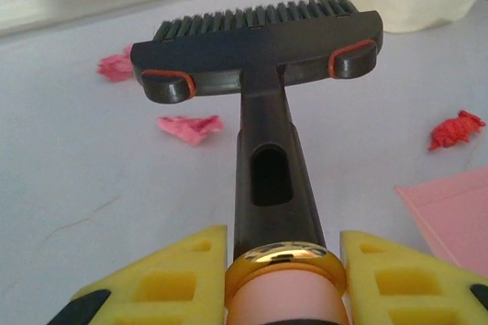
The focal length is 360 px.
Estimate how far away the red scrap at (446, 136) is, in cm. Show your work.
Physical size ≈ 7.0 cm
Opposite edges: (428, 149), (478, 116)
Size in the image = √((478 - 428)² + (149 - 116)²) = 60 px
Depth = focal length × physical size / size in the image = 360 × 7.0 / 60 = 42.0 cm
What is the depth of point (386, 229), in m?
0.375
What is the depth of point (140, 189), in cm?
38.1
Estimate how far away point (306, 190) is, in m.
0.101
